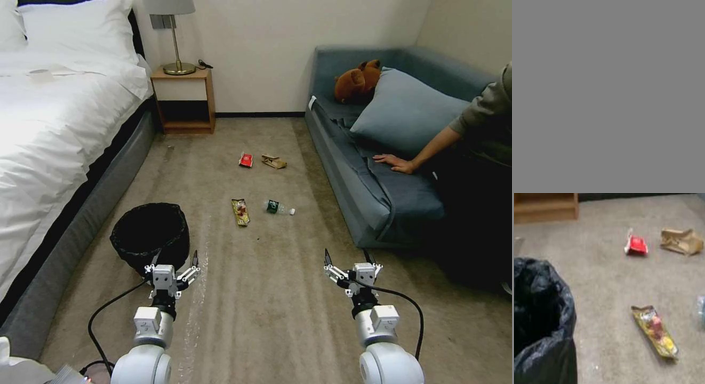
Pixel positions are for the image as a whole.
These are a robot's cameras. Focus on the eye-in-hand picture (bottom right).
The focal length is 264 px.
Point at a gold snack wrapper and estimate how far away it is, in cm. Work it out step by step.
Pixel: (654, 331)
Endpoints: (640, 307), (672, 360)
Size in the image = sqrt((672 - 640)^2 + (360 - 307)^2) = 62 px
True size ≈ 18.4 cm
Distance from the camera = focal length * true size / size in the image = 264 * 18.4 / 62 = 78.3 cm
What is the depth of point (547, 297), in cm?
39.2
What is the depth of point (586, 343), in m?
0.731
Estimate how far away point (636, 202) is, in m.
1.713
